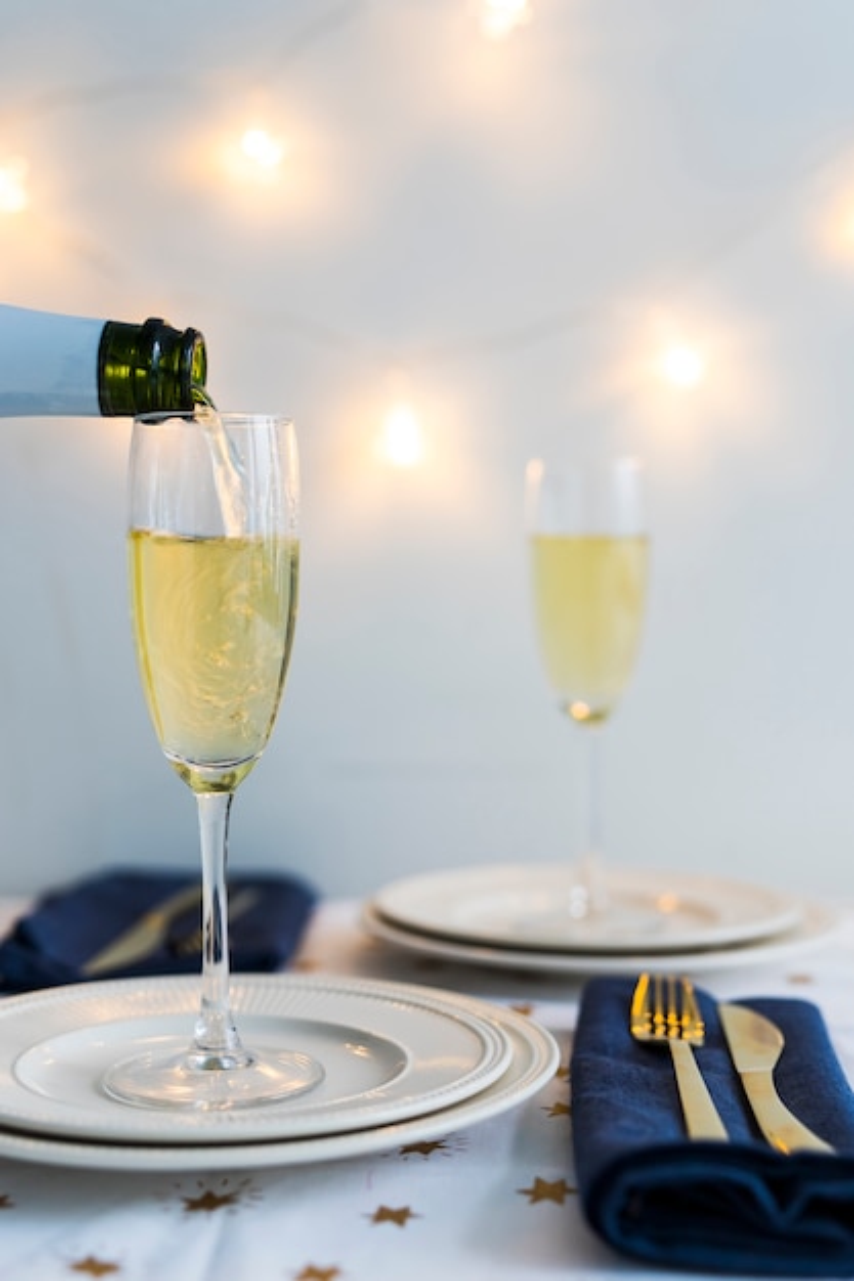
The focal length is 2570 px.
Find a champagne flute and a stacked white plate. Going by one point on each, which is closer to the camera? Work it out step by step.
Champagne flute: pixel (214, 696), depth ≈ 88.6 cm
Stacked white plate: pixel (596, 942), depth ≈ 107.5 cm
Depths: 88.6 < 107.5
Closer: champagne flute
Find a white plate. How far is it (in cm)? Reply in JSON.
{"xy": [613, 964], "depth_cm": 106.0}
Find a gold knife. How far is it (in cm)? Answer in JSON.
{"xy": [760, 1077], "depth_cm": 87.0}
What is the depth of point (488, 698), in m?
1.330
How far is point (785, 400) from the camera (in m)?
1.307
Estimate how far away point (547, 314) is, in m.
1.307
